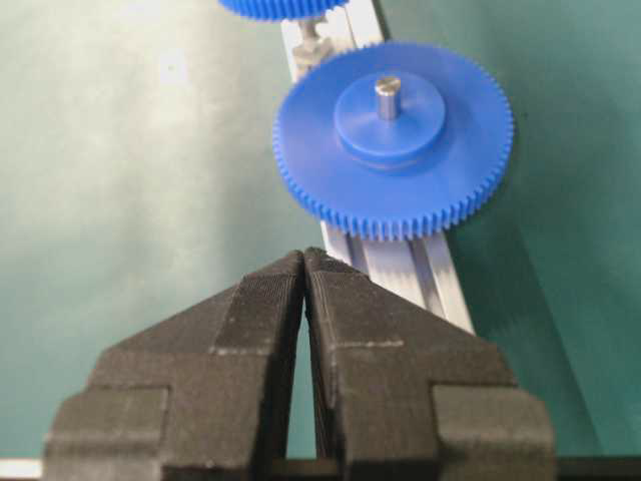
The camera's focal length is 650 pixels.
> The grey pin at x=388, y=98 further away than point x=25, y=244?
no
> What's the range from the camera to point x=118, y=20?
47.0 centimetres
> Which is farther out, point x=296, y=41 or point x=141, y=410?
point x=296, y=41
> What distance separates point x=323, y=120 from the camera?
33.3 centimetres
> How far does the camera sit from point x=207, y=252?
36.0 centimetres
